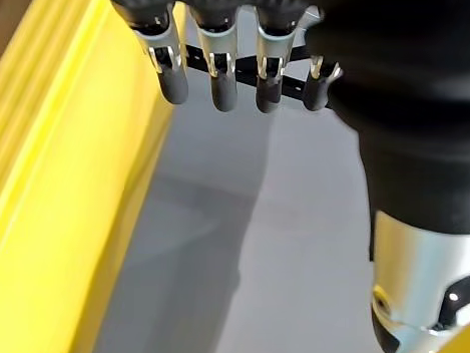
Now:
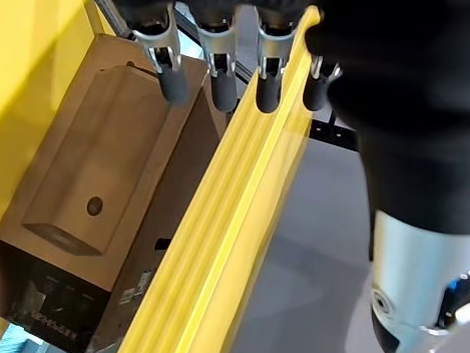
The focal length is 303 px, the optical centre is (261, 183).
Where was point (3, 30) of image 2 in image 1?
out of view
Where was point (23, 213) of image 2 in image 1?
out of view
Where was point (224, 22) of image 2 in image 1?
on the gripper
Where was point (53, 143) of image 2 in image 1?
out of view
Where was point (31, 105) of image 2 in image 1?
out of view
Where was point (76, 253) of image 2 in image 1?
out of view
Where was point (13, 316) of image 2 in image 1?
out of view
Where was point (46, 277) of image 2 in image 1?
out of view
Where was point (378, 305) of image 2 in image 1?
on the gripper
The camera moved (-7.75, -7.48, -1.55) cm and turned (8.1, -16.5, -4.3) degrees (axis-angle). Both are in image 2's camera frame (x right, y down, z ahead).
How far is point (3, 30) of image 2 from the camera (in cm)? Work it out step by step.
In image 1: out of view, so can't triangulate
Estimated depth ≈ 43.6 cm
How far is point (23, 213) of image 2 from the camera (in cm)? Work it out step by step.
In image 1: out of view, so can't triangulate
Estimated depth ≈ 50.0 cm
